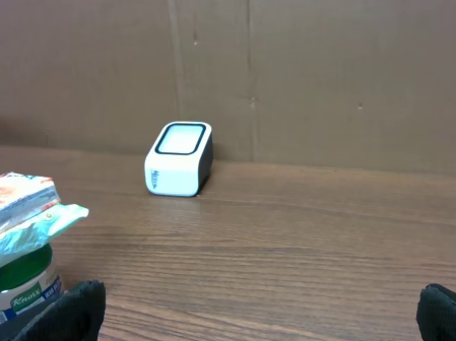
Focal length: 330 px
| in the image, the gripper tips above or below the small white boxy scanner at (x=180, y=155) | below |
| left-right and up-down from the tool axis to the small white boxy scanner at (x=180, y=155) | 13.2 cm left; 11.3 cm down |
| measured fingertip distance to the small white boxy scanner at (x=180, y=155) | 44.9 cm |
